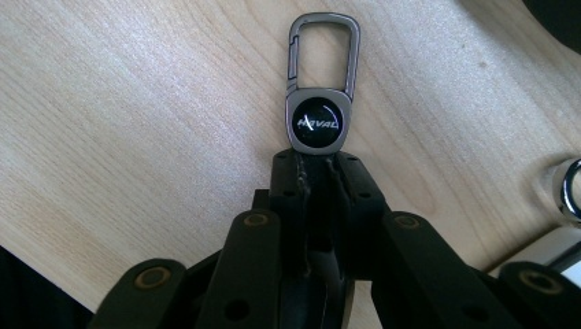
Please report the distance between the lens and the grey metal key fob at pixel 318,103. (in meters) Answer in JSON.
Answer:
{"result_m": 0.079}
Give me the direct distance from the grey metal key fob at pixel 318,103 to the spot at 269,229. (in meters) Answer in JSON.
Answer:
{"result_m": 0.035}
Could you estimate how far the spot at 476,63 is from the camera in meters? Answer in JSON.
Answer:
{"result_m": 0.096}
Estimate how far from the lens the spot at 193,100 is. (in meters) Answer in JSON.
Answer:
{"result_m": 0.101}
